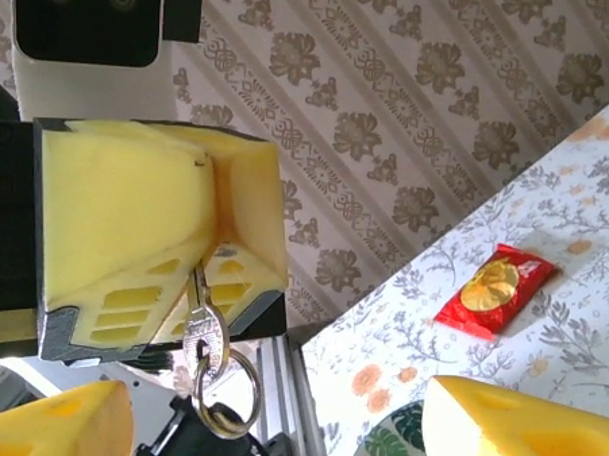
From the camera, how far is the small silver key located at (x=197, y=315)?
9.7 centimetres
Estimate, in the real 3D scene, the distance from the small silver key located at (x=197, y=315) to the surface at (x=223, y=23).
62.3 centimetres
Report the point-to-point distance between the surface at (x=408, y=7) and the surface at (x=128, y=413).
68.0 centimetres
